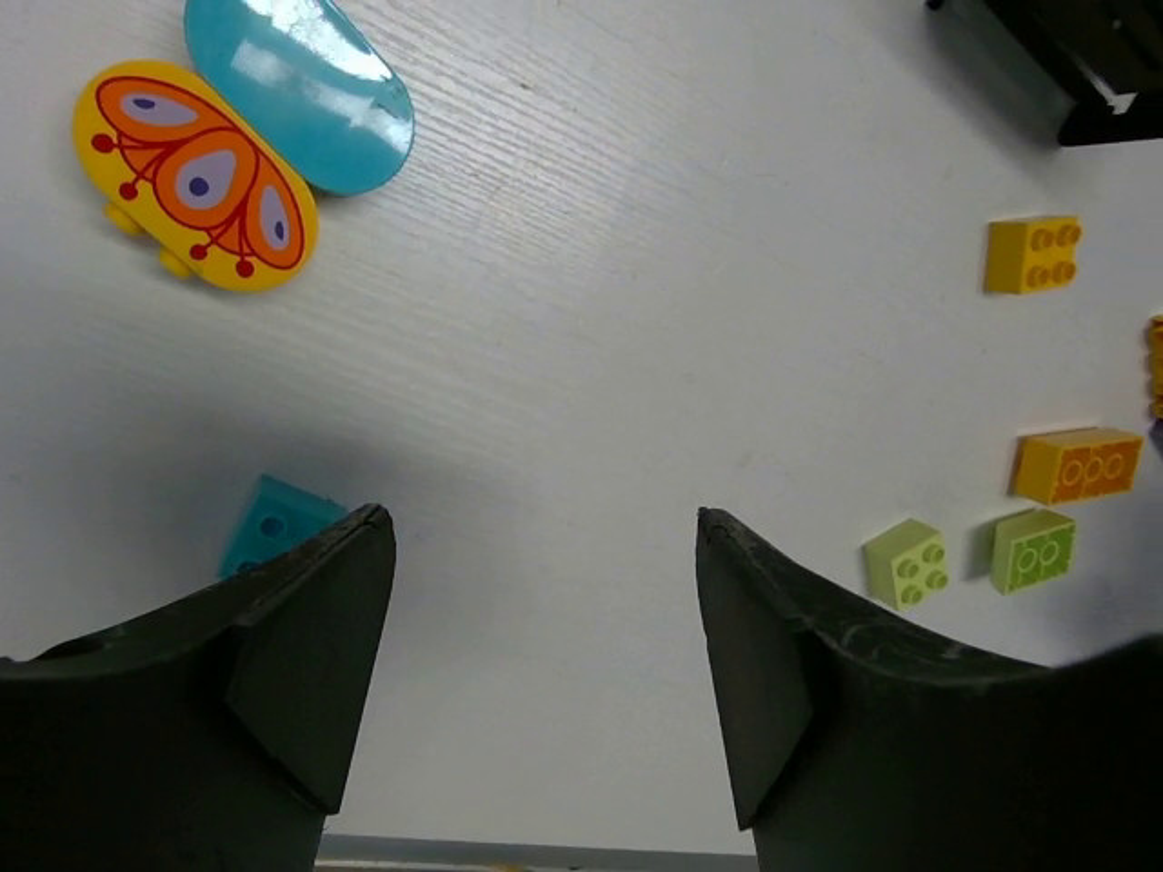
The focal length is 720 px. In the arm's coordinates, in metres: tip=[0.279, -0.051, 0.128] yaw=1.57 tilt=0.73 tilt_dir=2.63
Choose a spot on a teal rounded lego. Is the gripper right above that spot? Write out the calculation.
Teal rounded lego: at (293, 64)
Spot straight below the gripper: (425, 410)
Offset right in the image ~ -0.036 m
Offset up in the image ~ 0.102 m
Image right, in the arm's axes = (cos(yaw), sin(yaw)) = (cos(1.57), sin(1.57)) = (0.001, 1.000)
Image up, in the arm's axes = (-sin(yaw), cos(yaw)) = (-1.000, 0.001)
Move = offset right * image right + offset up * image up = -0.036 * (0.001, 1.000) + 0.102 * (-1.000, 0.001) = (-0.102, -0.036) m
New position = tip + move = (0.279, -0.051) + (-0.102, -0.036) = (0.177, -0.087) m
Length of the move = sqrt((-0.102)**2 + (-0.036)**2) = 0.108 m
Lined up (within 0.02 m)? 0.108 >= 0.02, so no
